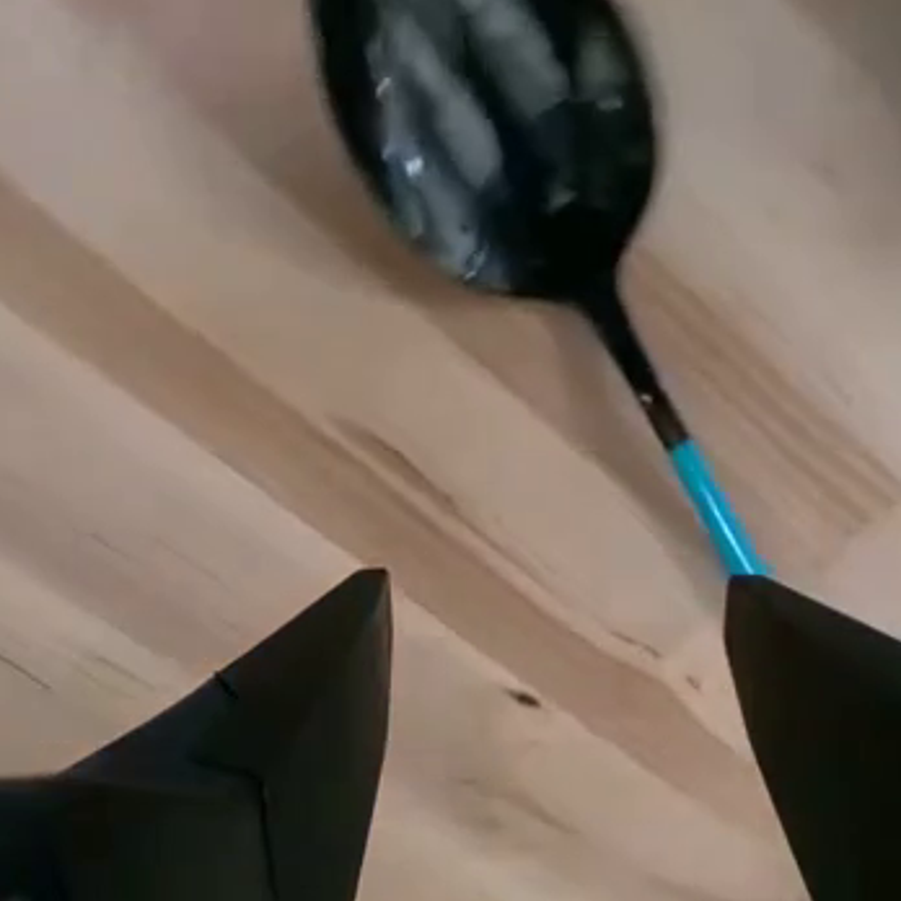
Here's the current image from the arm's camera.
In the gripper frame, where vertically is the teal-handled utensil @ x=482, y=84 compared with the gripper's line of pointing (inches)?
up 2.5
If we only count the gripper's forward direction, how far is the teal-handled utensil @ x=482, y=84 from the fingertips (inches)? Just the number.
0.9
What side-to-side motion aligns the claw with the teal handle @ x=726, y=529 (inches)?
right 1.2
How much farther forward along the gripper's pointing direction is the teal handle @ x=726, y=529 than the fingertips (inches)? Just the number.
1.7
how much to nudge the hand left or right for the teal-handled utensil @ x=482, y=84
In inches, please.
left 0.5
